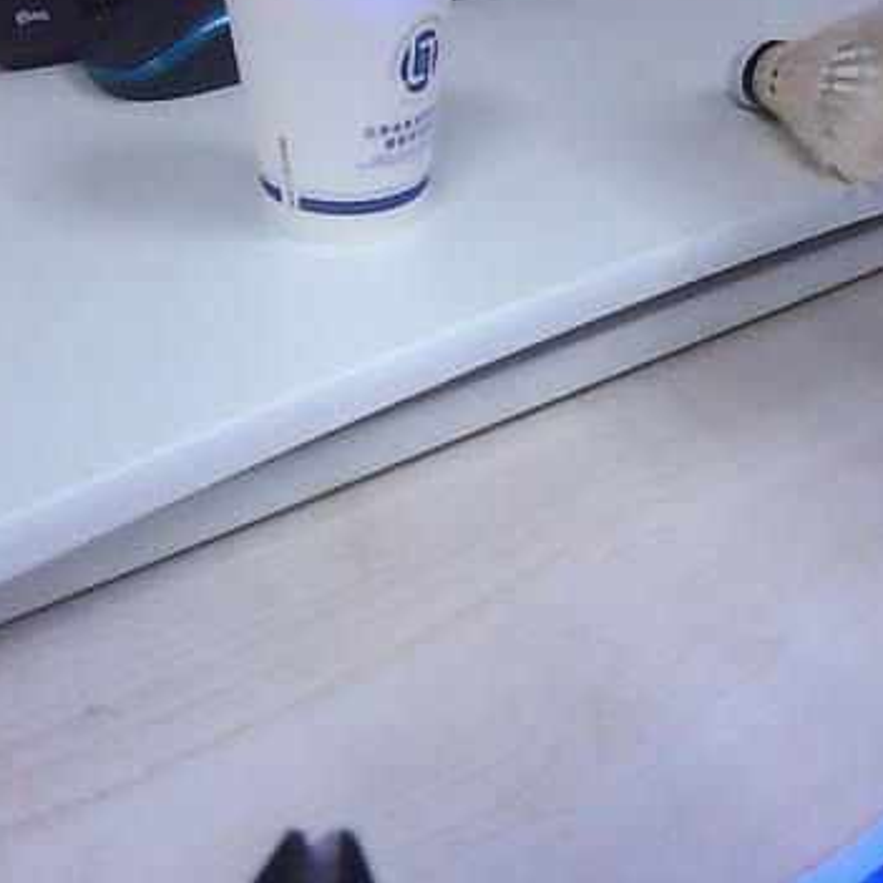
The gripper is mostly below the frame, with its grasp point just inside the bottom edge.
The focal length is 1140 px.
How much does the wrist need to advance for the fingertips to be even with the blue mouse?
38.4 centimeters forward.
Is the cup still farther away than 12 centimeters along the line the tool tip is pointing? Return a boolean.
true
Give the horizontal offset in the image from the fingertips to the blue mouse.
From here, 9.7 centimeters to the left.
Looking at the wrist camera feed, what's the up/down separation between the cup and the gripper's pointing line?
A correction of 0.9 centimeters up.
